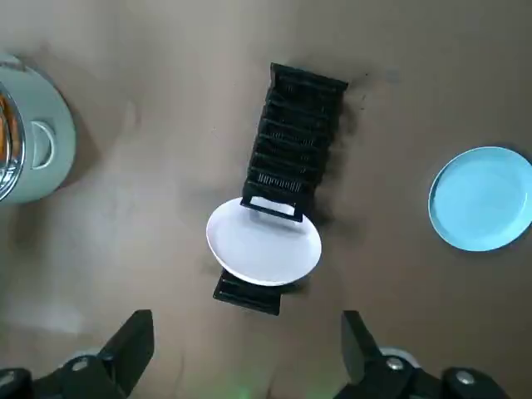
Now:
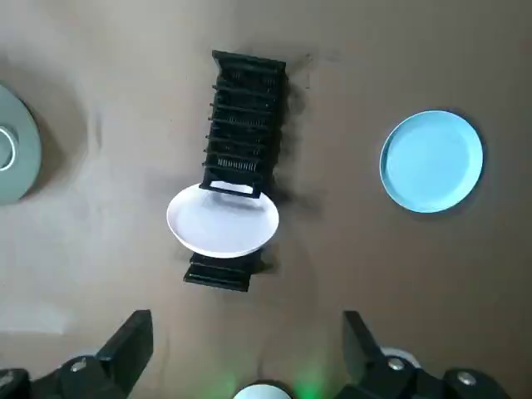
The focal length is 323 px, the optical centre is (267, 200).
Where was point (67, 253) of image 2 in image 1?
[91, 253]
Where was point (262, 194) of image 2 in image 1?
[304, 217]
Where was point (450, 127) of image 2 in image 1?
[508, 165]
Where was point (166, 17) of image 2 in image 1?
[221, 20]
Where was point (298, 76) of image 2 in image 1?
[352, 94]
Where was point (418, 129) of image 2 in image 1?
[474, 163]
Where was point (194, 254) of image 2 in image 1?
[226, 273]
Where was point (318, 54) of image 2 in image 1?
[378, 75]
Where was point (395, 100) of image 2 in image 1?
[453, 131]
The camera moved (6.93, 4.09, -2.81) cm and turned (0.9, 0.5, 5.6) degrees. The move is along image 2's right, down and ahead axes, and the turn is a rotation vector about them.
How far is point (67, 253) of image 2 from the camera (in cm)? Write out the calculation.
Match in image 1: (91, 253)
Lens distortion: small
Corrected for the turn = (91, 253) rotated by (-0.9, -0.5, -5.6) degrees = (93, 276)
Disparity in x = 93 - 67 = 26 px
Pixels from centre = 93 - 267 = -174 px
Depth = (focal length * move right - pixels from centre * move ahead) / disparity = (323 * 6.93 - (-174) * (-2.81)) / 26 = (2238.39 - 488.94) / 26 = 1749.45 / 26 = 67.3 cm
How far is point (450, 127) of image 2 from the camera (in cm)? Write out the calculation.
Match in image 1: (508, 165)
Lens distortion: small
Corrected for the turn = (508, 165) rotated by (-0.9, -0.5, -5.6) degrees = (499, 147)
Disparity in x = 499 - 450 = 49 px
Pixels from centre = 499 - 267 = 232 px
Depth = (focal length * move right - pixels from centre * move ahead) / disparity = (323 * 6.93 - 232 * (-2.81)) / 49 = (2238.39 - (-651.92)) / 49 = 2890.31 / 49 = 59.0 cm
